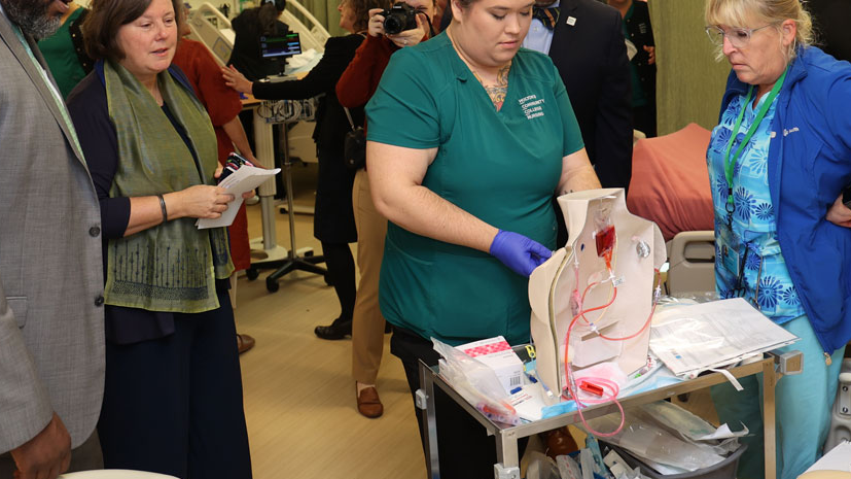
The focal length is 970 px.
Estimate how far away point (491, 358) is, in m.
1.773
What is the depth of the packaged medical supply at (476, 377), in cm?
170.9
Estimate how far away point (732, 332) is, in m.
1.855
